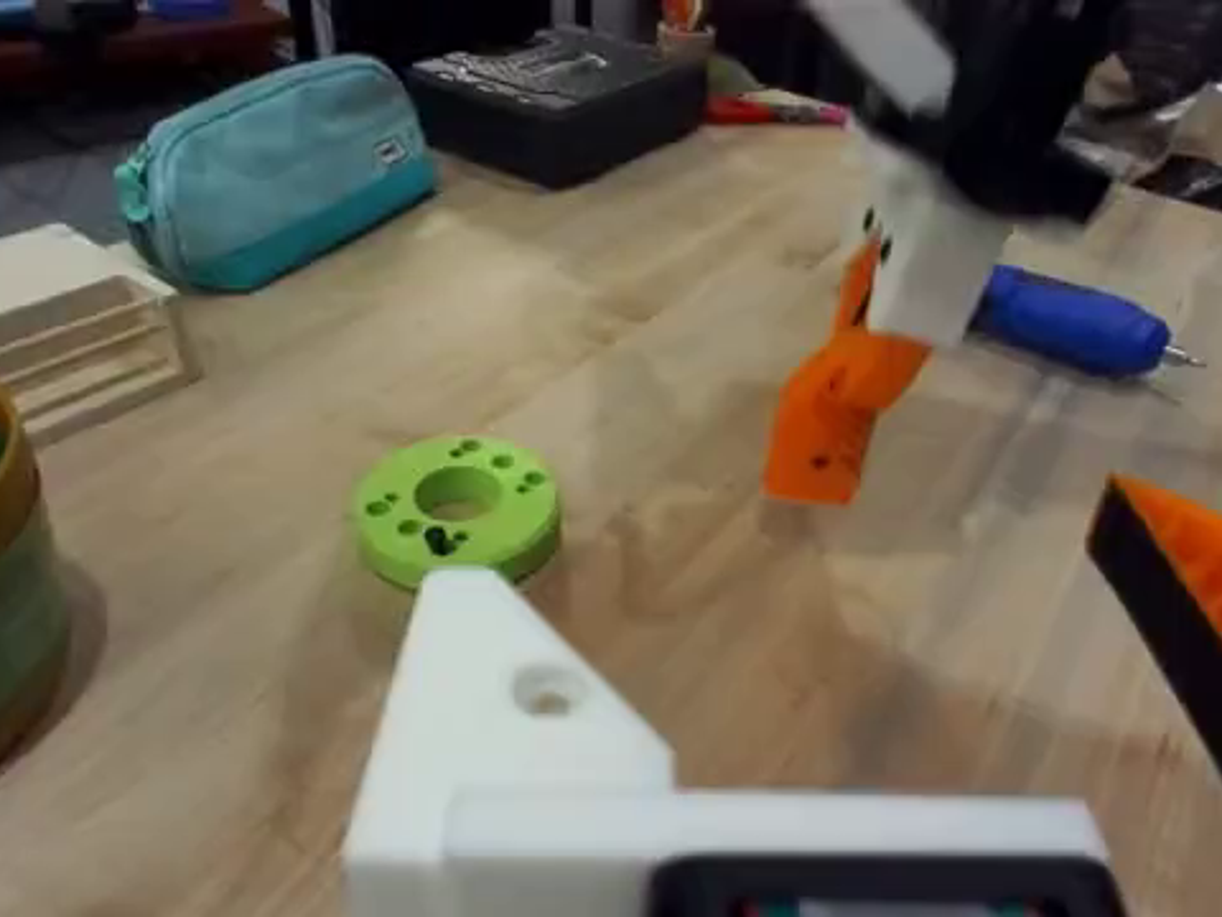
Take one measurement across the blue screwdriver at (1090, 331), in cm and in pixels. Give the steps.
Real span ≈ 4.5 cm
Opposite edges: (1079, 367), (1103, 295)
Span in pixels = √((1103 − 1079)² + (367 − 295)²) = 76 px
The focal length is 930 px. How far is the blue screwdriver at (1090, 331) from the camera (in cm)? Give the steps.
Distance = focal length × real span ÷ span in pixels = 930 × 4.5 ÷ 76 = 55.1 cm
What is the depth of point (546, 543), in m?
0.400
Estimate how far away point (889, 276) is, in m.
0.334
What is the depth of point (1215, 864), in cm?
32.2
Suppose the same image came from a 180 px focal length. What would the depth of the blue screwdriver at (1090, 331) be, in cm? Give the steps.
Distance = focal length × real span ÷ span in pixels = 180 × 4.5 ÷ 76 = 10.7 cm
